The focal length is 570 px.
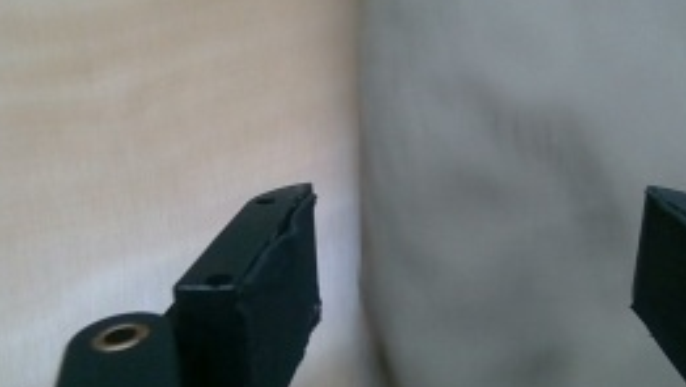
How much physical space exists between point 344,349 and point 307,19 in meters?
0.10

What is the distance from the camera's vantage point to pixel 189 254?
0.14m

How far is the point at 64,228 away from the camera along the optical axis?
0.14 metres

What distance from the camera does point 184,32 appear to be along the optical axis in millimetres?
176

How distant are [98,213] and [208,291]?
0.09 metres

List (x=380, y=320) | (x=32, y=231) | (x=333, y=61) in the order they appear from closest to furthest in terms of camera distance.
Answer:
1. (x=380, y=320)
2. (x=32, y=231)
3. (x=333, y=61)

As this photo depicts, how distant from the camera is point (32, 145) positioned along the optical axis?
0.513ft

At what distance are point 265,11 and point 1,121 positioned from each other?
7.7cm

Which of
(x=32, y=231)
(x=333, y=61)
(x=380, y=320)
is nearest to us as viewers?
(x=380, y=320)

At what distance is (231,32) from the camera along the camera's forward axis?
0.18 meters

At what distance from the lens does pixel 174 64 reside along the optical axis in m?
0.17

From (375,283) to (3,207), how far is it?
3.67 inches

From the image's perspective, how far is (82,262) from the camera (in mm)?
140

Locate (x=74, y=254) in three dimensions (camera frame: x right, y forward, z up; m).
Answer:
(-0.061, 0.141, -0.014)

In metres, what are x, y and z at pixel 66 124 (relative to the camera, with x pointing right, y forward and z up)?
(-0.071, 0.160, 0.018)

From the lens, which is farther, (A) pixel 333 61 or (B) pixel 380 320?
(A) pixel 333 61

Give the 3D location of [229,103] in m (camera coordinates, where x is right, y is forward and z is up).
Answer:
(-0.031, 0.163, 0.025)

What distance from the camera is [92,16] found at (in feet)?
0.59

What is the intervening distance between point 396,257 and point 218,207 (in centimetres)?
5.1

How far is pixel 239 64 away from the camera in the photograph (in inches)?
6.70

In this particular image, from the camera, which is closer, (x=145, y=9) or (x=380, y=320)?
(x=380, y=320)

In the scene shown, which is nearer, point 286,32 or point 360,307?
point 360,307
